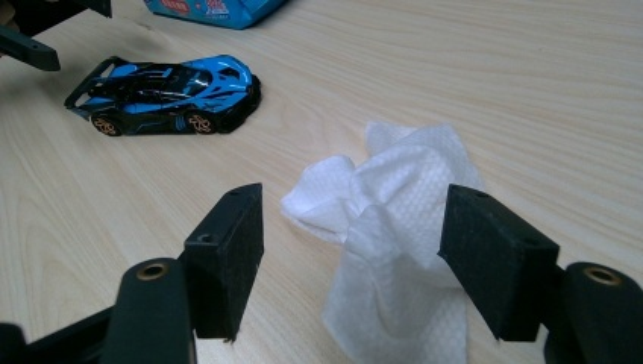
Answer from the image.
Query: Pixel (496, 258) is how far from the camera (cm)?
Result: Its depth is about 7.4 cm.
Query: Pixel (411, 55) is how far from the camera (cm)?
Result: Its depth is about 25.4 cm.
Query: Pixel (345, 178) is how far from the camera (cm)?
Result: Its depth is about 16.3 cm.
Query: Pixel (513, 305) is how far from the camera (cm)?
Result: Its depth is about 6.9 cm.
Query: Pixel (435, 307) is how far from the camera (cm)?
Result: Its depth is about 13.5 cm.
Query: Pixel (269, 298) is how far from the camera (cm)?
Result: Its depth is about 15.7 cm.
